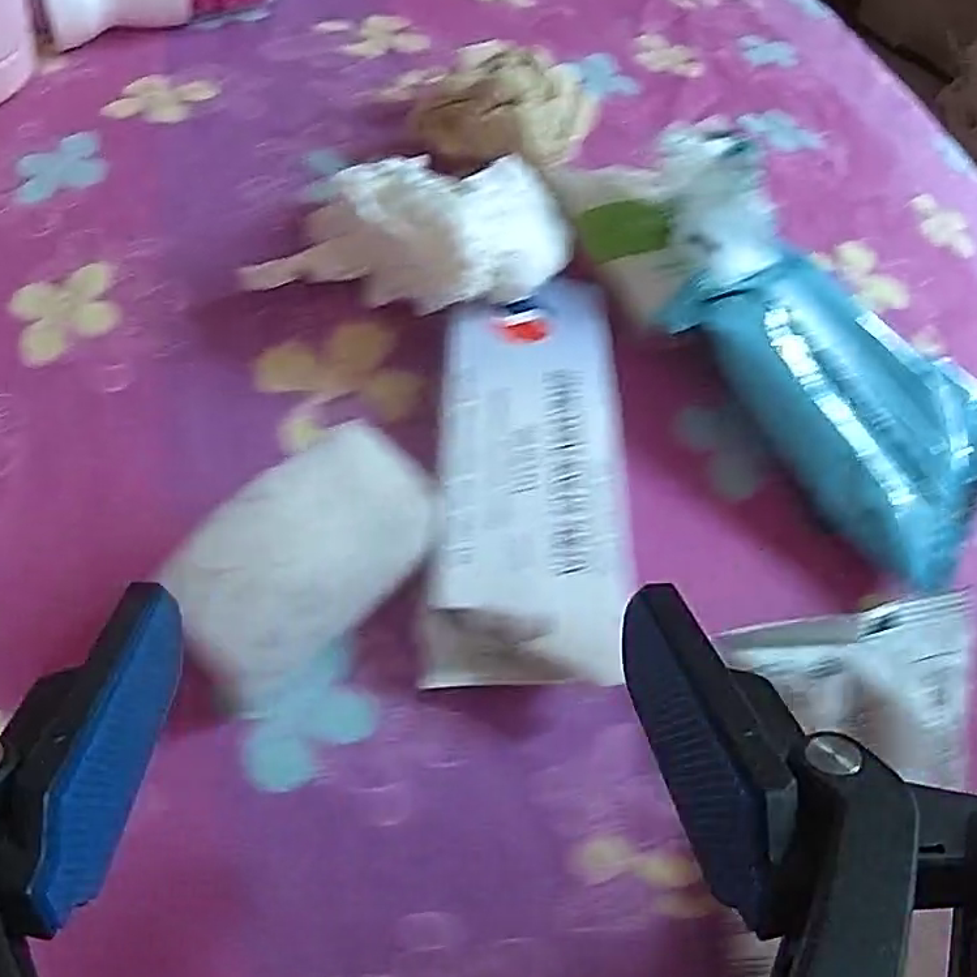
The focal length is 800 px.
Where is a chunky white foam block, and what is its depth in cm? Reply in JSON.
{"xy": [300, 557], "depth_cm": 15.7}
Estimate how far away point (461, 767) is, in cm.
17.1
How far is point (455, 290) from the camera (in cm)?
21.3
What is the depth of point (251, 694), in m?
0.157
